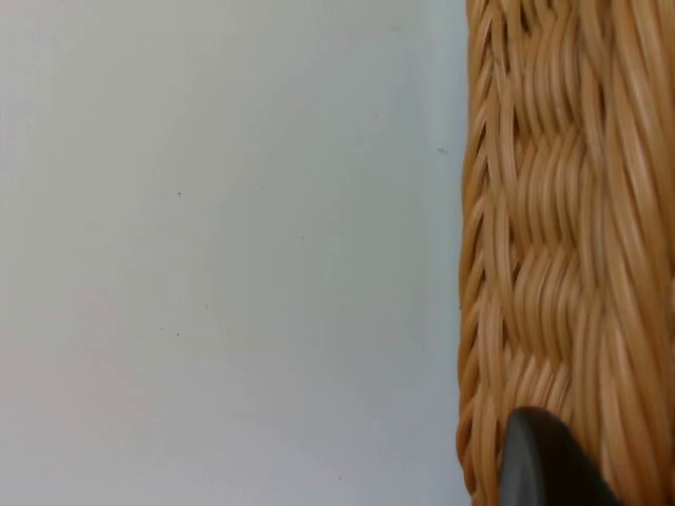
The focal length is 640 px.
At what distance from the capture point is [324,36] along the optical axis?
0.341m

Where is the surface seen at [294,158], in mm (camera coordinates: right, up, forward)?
(-23, 53, 322)

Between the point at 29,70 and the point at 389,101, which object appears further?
the point at 389,101

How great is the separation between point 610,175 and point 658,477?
51mm

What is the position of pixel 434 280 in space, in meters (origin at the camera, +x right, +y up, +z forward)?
(0.051, -0.009, 0.356)

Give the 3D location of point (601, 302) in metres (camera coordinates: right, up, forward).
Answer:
(0.045, -0.006, 0.113)

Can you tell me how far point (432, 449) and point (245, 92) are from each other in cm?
20.5

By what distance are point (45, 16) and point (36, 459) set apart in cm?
17.8

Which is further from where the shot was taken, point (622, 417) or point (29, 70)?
point (29, 70)

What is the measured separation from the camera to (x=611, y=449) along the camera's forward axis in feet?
0.351

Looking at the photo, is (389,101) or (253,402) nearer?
(253,402)

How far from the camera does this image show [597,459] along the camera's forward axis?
109mm

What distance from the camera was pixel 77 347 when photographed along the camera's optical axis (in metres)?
0.258

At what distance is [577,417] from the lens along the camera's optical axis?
0.113 m

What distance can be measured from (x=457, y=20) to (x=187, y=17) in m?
0.173

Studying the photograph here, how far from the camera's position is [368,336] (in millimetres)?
329

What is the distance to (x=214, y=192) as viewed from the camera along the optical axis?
0.297 m

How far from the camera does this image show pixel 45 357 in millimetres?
251

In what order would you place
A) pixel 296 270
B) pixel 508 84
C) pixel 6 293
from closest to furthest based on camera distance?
pixel 508 84 < pixel 6 293 < pixel 296 270

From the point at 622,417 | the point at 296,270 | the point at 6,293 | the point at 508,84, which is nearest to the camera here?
the point at 622,417

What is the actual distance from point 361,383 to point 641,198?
22.9 cm

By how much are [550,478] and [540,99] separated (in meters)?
0.082

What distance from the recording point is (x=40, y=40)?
268mm
